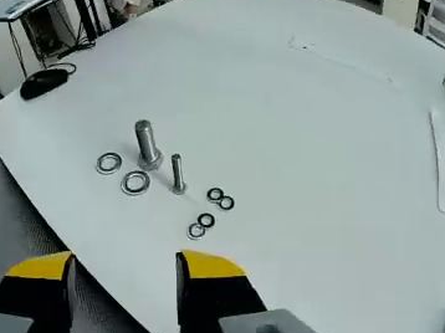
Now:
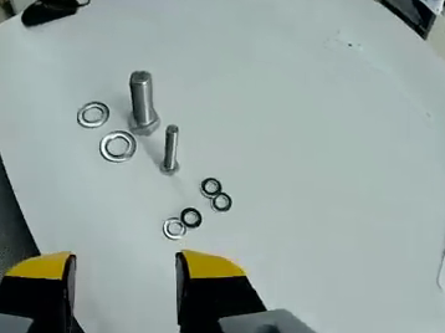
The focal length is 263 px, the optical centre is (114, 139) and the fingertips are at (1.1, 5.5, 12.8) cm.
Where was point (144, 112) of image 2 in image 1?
[150, 152]
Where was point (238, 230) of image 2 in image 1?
[247, 228]
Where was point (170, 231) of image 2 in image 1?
[192, 233]
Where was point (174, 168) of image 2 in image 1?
[183, 188]
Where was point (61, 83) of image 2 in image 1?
[72, 142]
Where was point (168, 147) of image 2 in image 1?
[175, 172]
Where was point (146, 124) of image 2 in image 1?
[153, 161]
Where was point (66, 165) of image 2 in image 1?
[97, 207]
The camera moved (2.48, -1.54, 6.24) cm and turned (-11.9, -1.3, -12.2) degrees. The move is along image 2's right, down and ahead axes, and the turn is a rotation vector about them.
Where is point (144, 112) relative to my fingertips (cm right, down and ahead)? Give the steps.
Match in image 1: (150, 152)
Lens distortion: small
Corrected for the turn = (150, 152) rotated by (11.9, 1.3, 12.2) degrees = (159, 105)
Parallax in x = 159 - 144 = 15 px
Pixels from centre = 159 - 114 = 45 px
Depth = (focal length * move right - pixels from centre * move ahead) / parallax = (263 * 2.48 - 45 * 6.24) / 15 = (652.24 - 280.8) / 15 = 371.44 / 15 = 24.8 cm
Right of the camera = (x - centre x) * depth / focal length = (144 - 114) * 24.8 / 263 = 2.8 cm
Down from the camera = (y - centre y) * depth / focal length = (112 - 139) * 24.8 / 263 = -2.5 cm
From the fingertips = (right, down, depth) - fingertips = (2.8, -2.5, 24.8) - (1.1, 5.5, 12.8) = (1.7, -8.0, 12.0) cm
Would closing now pinch that exact spot? no
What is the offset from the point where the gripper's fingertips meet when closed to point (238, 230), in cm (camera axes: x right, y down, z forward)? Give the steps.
Match in image 1: (247, 228)
Lens distortion: too large to triangulate
Estimated depth ≈ 19.9 cm
Right of the camera ≈ 10.7 cm
Down from the camera ≈ 7.8 cm
From the fingertips = (right, down, depth) - fingertips = (10.7, 7.8, 19.9) - (1.1, 5.5, 12.8) = (9.6, 2.3, 7.1) cm
Would closing now pinch that exact spot? no
